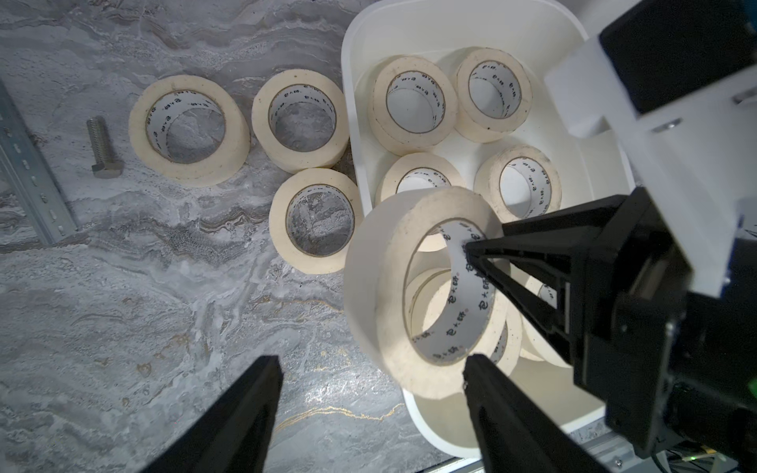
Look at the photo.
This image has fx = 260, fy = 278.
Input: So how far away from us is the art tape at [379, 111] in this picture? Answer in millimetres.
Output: Roughly 329mm from the viewpoint.
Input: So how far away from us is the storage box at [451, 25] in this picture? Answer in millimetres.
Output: Roughly 342mm from the viewpoint.
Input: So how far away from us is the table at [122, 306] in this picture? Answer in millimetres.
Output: Roughly 294mm from the viewpoint.
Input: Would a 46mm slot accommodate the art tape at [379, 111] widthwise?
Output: no
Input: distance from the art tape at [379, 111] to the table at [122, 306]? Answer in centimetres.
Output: Around 36.1cm.
